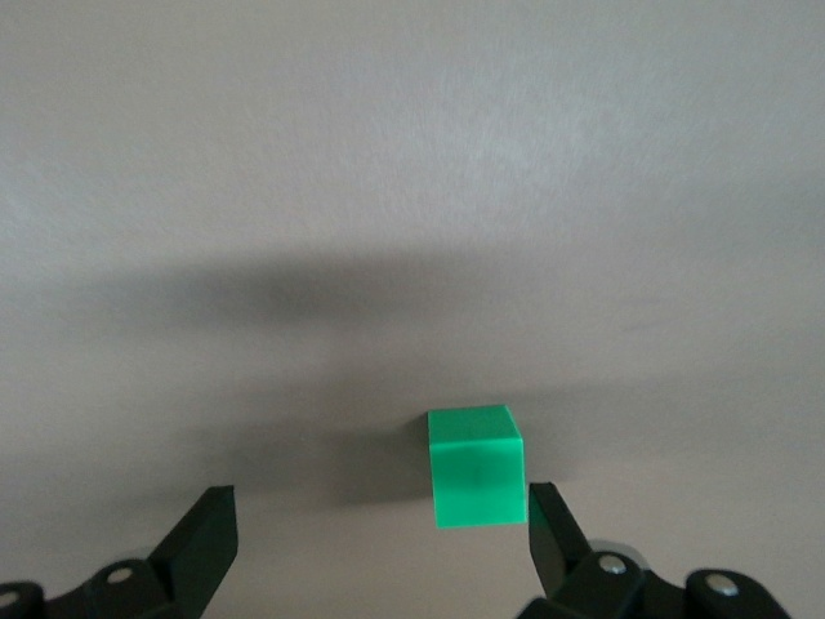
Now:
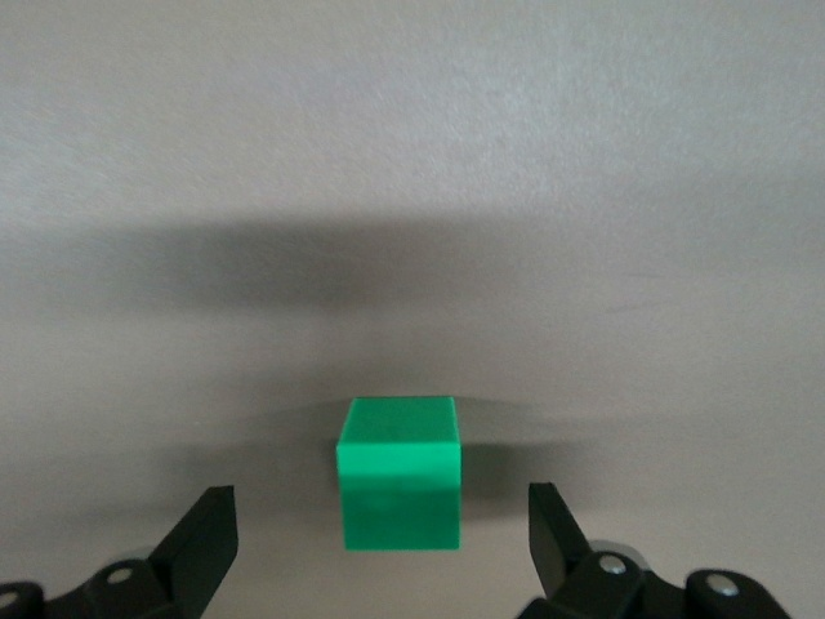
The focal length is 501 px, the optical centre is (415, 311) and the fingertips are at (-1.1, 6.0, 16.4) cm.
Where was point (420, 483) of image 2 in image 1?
[493, 471]
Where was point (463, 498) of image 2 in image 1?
[525, 479]
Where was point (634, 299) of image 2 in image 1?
[644, 317]
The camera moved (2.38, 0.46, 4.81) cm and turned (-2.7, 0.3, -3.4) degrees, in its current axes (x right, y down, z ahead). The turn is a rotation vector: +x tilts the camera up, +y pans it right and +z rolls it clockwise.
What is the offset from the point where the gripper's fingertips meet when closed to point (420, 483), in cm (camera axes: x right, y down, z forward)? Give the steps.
Same point in image 1: (493, 471)
Lens distortion: small
With the camera's turn undone = (493, 471) rotated by (2.7, -0.3, 3.4) degrees = (480, 449)
Disparity in x = 480 − 420 = 60 px
Pixels from centre = 480 − 415 = 65 px
Depth = (focal length × move right − pixels from centre × move ahead) ÷ disparity = (501 × 2.38 − 65 × 4.81) ÷ 60 = (1192.38 − 312.65) ÷ 60 = 879.73 ÷ 60 = 14.7 cm
Right of the camera = (x − centre x) × depth ÷ focal length = (420 − 415) × 14.7 ÷ 501 = 0.1 cm
Down from the camera = (y − centre y) × depth ÷ focal length = (483 − 311) × 14.7 ÷ 501 = 5.0 cm
Offset = (right, down, depth) − fingertips = (0.1, 5.0, 14.7) − (-1.1, 6.0, 16.4) = (1.2, -1.0, -1.7) cm
Is that point where the fingertips would close? maybe
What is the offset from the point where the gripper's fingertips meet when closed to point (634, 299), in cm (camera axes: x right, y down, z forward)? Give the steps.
Same point in image 1: (644, 317)
Lens distortion: small
With the camera's turn undone = (644, 317) rotated by (2.7, -0.3, 3.4) degrees = (641, 307)
Disparity in y = 307 − 299 = 8 px, too small to triangulate
Depth ≈ 15.9 cm
Right of the camera = (x − centre x) × depth ÷ focal length = (634 − 415) × 15.9 ÷ 501 = 7.0 cm
Down from the camera = (y − centre y) × depth ÷ focal length = (299 − 311) × 15.9 ÷ 501 = -0.4 cm
Offset = (right, down, depth) − fingertips = (7.0, -0.4, 15.9) − (-1.1, 6.0, 16.4) = (8.1, -6.4, -0.5) cm
Is that point where the fingertips would close? no
